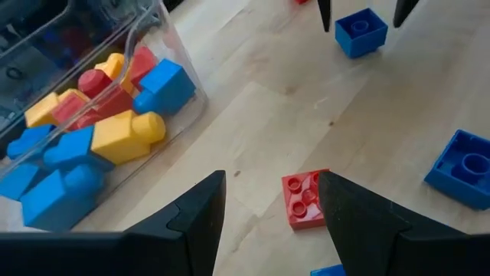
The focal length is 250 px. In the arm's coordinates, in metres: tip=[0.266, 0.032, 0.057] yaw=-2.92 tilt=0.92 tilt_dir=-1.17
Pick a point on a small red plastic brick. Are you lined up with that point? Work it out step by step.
Small red plastic brick: pixel (94, 80)
Going straight down, the gripper lands at: (284, 216)
Error right in the image: about -0.162 m
Error up in the image: about 0.127 m
Image right, in the arm's axes = (cos(yaw), sin(yaw)) = (cos(-2.92), sin(-2.92)) = (-0.976, -0.220)
Image up, in the arm's axes = (-sin(yaw), cos(yaw)) = (0.220, -0.976)
Move = error right * image right + error up * image up = -0.162 * (-0.976, -0.220) + 0.127 * (0.220, -0.976) = (0.186, -0.088) m
Target = tip + move = (0.266, 0.032) + (0.186, -0.088) = (0.452, -0.056) m
Distance to move = sqrt(0.186^2 + (-0.088)^2) = 0.206 m
Lined up (within 0.02 m)? 0.206 >= 0.02, so no
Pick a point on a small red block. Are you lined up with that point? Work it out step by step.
Small red block: pixel (116, 103)
Going straight down, the gripper lands at: (284, 216)
Error right in the image: about -0.146 m
Error up in the image: about 0.111 m
Image right, in the arm's axes = (cos(yaw), sin(yaw)) = (cos(-2.92), sin(-2.92)) = (-0.976, -0.220)
Image up, in the arm's axes = (-sin(yaw), cos(yaw)) = (0.220, -0.976)
Move = error right * image right + error up * image up = -0.146 * (-0.976, -0.220) + 0.111 * (0.220, -0.976) = (0.167, -0.076) m
Target = tip + move = (0.266, 0.032) + (0.167, -0.076) = (0.433, -0.044) m
Distance to move = sqrt(0.167^2 + (-0.076)^2) = 0.183 m
Lined up (within 0.02 m)? 0.183 >= 0.02, so no
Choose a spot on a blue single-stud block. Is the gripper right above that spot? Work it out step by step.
Blue single-stud block: pixel (361, 29)
Going straight down, the gripper lands at: (284, 216)
Error right in the image: about 0.083 m
Error up in the image: about 0.159 m
Image right, in the arm's axes = (cos(yaw), sin(yaw)) = (cos(-2.92), sin(-2.92)) = (-0.976, -0.220)
Image up, in the arm's axes = (-sin(yaw), cos(yaw)) = (0.220, -0.976)
Move = error right * image right + error up * image up = 0.083 * (-0.976, -0.220) + 0.159 * (0.220, -0.976) = (-0.046, -0.173) m
Target = tip + move = (0.266, 0.032) + (-0.046, -0.173) = (0.220, -0.141) m
Distance to move = sqrt((-0.046)^2 + (-0.173)^2) = 0.179 m
Lined up (within 0.02 m)? 0.179 >= 0.02, so no
